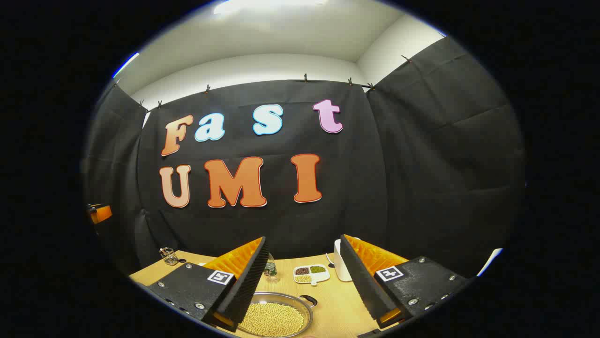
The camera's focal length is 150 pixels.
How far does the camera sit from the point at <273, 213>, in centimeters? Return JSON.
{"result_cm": 80.7}
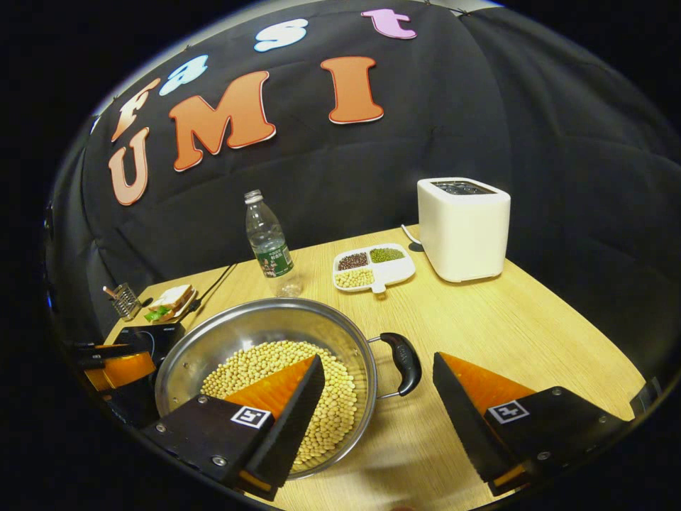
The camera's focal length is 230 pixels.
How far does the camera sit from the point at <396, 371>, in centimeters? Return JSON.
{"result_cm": 22.5}
